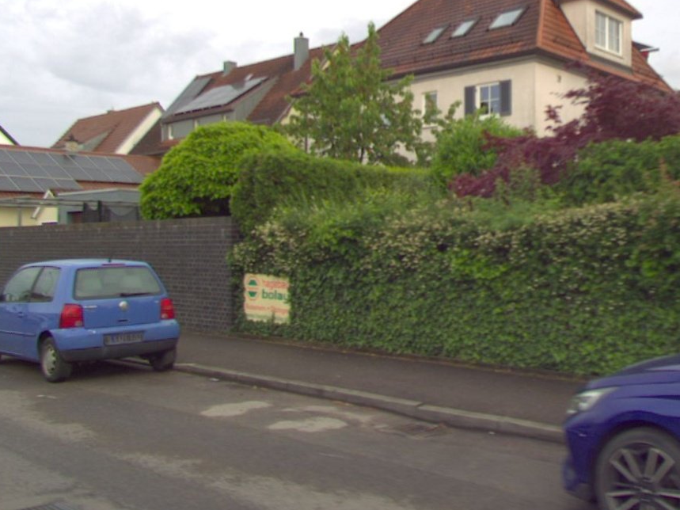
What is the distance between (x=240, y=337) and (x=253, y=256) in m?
1.29

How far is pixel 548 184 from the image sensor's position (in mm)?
10549

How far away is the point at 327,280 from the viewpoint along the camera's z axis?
1146 cm

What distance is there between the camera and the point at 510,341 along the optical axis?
9.05 meters

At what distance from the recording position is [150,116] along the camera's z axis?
59.5 metres

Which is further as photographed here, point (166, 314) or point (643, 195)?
point (166, 314)

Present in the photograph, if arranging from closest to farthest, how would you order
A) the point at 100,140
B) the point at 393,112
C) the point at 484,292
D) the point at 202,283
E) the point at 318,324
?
the point at 484,292 < the point at 318,324 < the point at 202,283 < the point at 393,112 < the point at 100,140

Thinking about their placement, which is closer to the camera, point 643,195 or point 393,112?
point 643,195

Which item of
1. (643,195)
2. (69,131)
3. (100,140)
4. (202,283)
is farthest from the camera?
(69,131)

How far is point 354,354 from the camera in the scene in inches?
431

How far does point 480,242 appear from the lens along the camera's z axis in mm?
9408

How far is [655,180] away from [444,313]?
3.05 m

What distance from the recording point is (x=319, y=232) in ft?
36.6

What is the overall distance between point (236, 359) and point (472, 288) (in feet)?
11.6

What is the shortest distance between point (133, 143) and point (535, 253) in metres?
53.3

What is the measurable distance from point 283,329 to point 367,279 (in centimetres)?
209

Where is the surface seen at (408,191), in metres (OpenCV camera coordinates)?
(1.15, -1.03, 13.11)

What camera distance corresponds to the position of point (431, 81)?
90.4ft

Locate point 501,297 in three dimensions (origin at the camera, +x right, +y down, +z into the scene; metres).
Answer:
(1.91, 0.49, 9.15)

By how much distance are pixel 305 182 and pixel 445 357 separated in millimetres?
4312

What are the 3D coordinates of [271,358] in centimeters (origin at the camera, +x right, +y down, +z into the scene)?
(-93, 144, 1155)

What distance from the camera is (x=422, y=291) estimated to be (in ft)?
32.7

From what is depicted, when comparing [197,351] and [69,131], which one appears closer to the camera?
[197,351]
